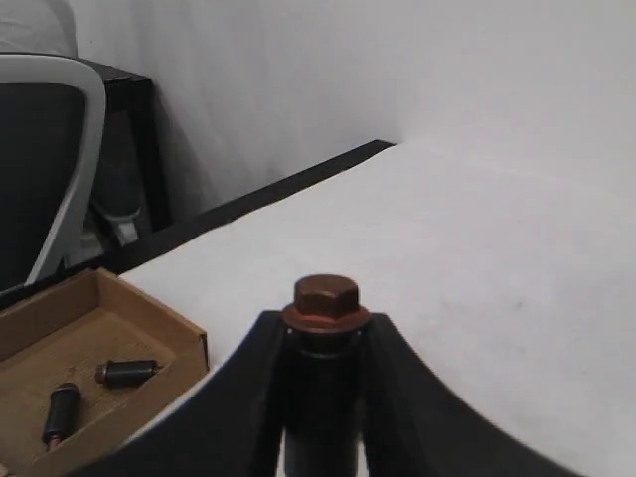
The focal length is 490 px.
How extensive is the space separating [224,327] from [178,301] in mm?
65

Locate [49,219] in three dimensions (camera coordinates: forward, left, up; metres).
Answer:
(0.726, 0.395, -0.003)

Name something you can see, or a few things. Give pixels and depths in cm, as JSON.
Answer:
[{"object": "bolt", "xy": [325, 301], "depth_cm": 10.7}]

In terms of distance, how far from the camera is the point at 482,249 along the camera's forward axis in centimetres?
55.8

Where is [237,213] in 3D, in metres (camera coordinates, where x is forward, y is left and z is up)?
(0.649, 0.108, 0.006)

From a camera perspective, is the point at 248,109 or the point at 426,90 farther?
the point at 248,109

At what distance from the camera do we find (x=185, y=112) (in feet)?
4.242

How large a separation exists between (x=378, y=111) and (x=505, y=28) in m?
0.257

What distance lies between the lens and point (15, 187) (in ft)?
2.199

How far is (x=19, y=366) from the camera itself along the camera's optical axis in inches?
16.05

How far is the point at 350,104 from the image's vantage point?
895 millimetres

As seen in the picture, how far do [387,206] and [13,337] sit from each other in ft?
1.440

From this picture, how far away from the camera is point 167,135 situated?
1414mm

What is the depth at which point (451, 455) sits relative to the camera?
64 mm

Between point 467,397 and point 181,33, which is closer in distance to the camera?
point 467,397

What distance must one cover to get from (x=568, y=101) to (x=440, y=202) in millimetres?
208

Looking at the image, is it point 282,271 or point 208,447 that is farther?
point 282,271

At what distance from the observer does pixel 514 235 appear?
585mm
